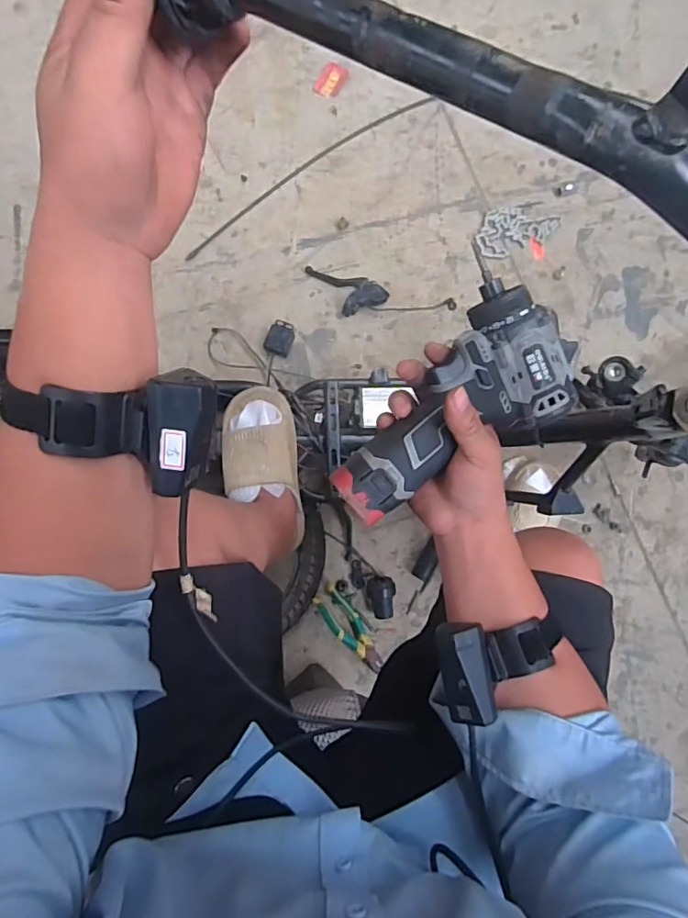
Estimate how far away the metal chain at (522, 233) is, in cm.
104.6
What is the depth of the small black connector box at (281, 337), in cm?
100.8
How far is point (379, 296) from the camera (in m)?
1.004
